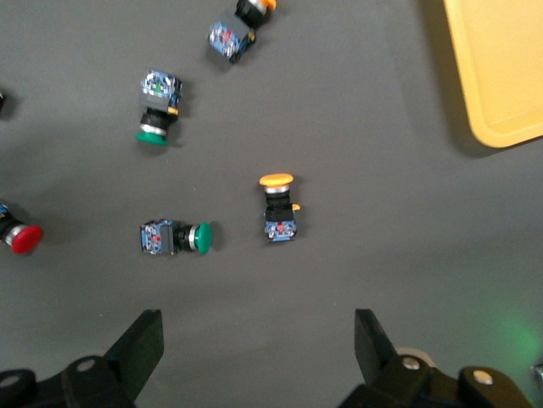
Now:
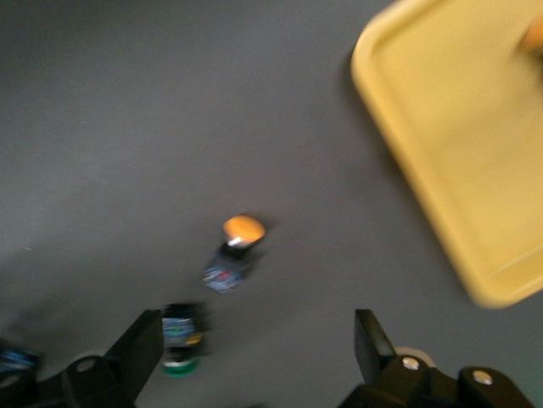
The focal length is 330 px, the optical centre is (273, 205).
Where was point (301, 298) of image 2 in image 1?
[295, 103]
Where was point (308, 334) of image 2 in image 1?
[291, 149]
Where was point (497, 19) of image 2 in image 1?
out of view
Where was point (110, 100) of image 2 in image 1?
out of view
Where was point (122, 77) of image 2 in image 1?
out of view
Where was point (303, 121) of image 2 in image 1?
out of view
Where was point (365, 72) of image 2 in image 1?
out of view
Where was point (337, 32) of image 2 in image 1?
out of view
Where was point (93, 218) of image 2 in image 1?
out of view
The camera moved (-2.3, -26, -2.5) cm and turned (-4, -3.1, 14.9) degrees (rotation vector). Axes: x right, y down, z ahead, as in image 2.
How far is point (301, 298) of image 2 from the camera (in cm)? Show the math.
Same point in image 1: (295, 103)
Lens distortion: small
Corrected for the turn = (295, 103) rotated by (4, 3.1, -14.9) degrees = (283, 72)
Parallax in y = 72 - 298 = -226 px
Pixels from centre = 72 - 205 = -133 px
Depth = (focal length * move down - pixels from centre * move ahead) / parallax = (330 * (-26) - (-133) * (-2.5)) / (-226) = (-8580 - 332.5) / (-226) = -8912.5 / (-226) = 39.4 cm
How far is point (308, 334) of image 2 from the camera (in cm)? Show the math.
Same point in image 1: (291, 149)
Lens distortion: small
Corrected for the turn = (291, 149) rotated by (4, 3.1, -14.9) degrees = (291, 120)
Parallax in y = 120 - 334 = -214 px
Pixels from centre = 120 - 205 = -85 px
Depth = (focal length * move down - pixels from centre * move ahead) / parallax = (330 * (-26) - (-85) * (-2.5)) / (-214) = (-8580 - 212.5) / (-214) = -8792.5 / (-214) = 41.1 cm
